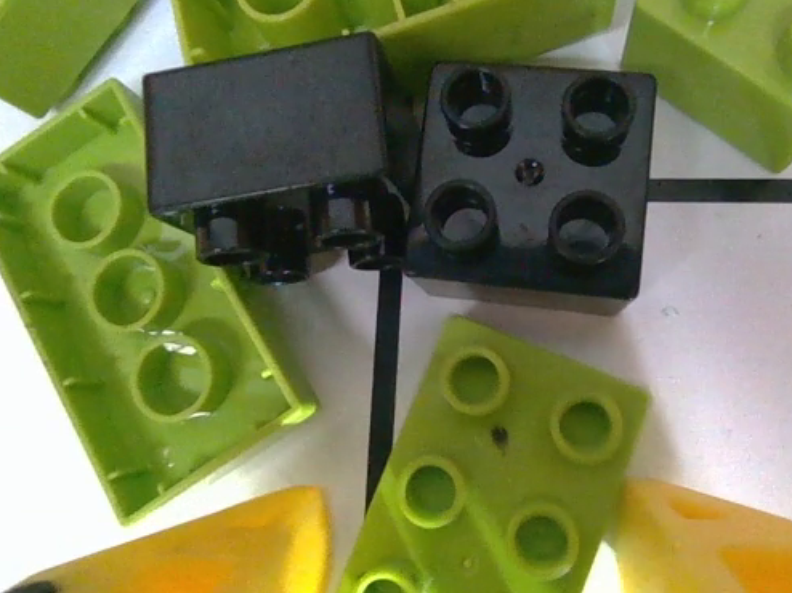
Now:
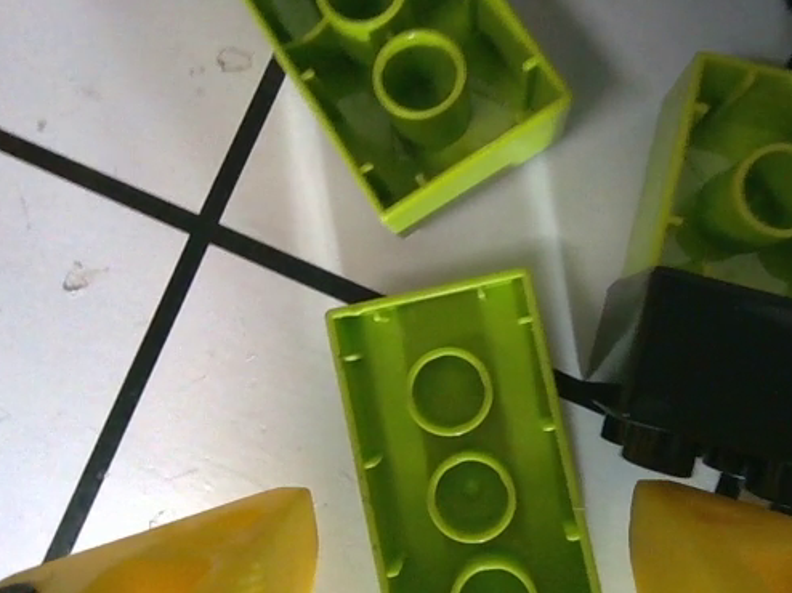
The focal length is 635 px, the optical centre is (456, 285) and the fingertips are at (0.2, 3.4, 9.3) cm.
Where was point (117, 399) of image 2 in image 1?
out of view
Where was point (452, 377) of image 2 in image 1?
[92, 200]
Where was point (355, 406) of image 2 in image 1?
[4, 255]
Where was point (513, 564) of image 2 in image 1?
[179, 338]
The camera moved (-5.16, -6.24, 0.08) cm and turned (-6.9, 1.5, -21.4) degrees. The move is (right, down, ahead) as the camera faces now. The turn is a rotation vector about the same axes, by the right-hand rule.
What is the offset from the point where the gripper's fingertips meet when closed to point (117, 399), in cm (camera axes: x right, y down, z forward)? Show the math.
In image 1: out of view, so can't triangulate
Estimated depth ≈ 11.1 cm
Right of the camera = (x - centre x) · depth / focal length = (117 - 456) · 11.1 / 635 = -5.9 cm
Down from the camera = (y - centre y) · depth / focal length = (399 - 285) · 11.1 / 635 = 2.0 cm
Offset = (right, down, depth) - fingertips = (-5.9, 2.0, 11.1) - (0.2, 3.4, 9.3) = (-6.1, -1.4, 1.8) cm
Between the fingers? no
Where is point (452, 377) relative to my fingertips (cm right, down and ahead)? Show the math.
In image 1: (92, 200)
Lens distortion: small
Corrected for the turn = (92, 200) rotated by (6.9, -1.5, 21.4) degrees = (130, -18)
Parallax in y = -18 - 377 = -395 px
Pixels from centre = -18 - 285 = -303 px
Depth = (focal length · move down - pixels from centre · move ahead) / parallax = (635 · (-6.24) - (-303) · 0.08) / (-395) = (-3962.4 - (-24.24)) / (-395) = -3938.16 / (-395) = 10.0 cm
Right of the camera = (x - centre x) · depth / focal length = (452 - 456) · 10.0 / 635 = -0.1 cm
Down from the camera = (y - centre y) · depth / focal length = (377 - 285) · 10.0 / 635 = 1.4 cm
Offset = (right, down, depth) - fingertips = (-0.1, 1.4, 10.0) - (0.2, 3.4, 9.3) = (-0.3, -2.0, 0.7) cm
Between the fingers? maybe
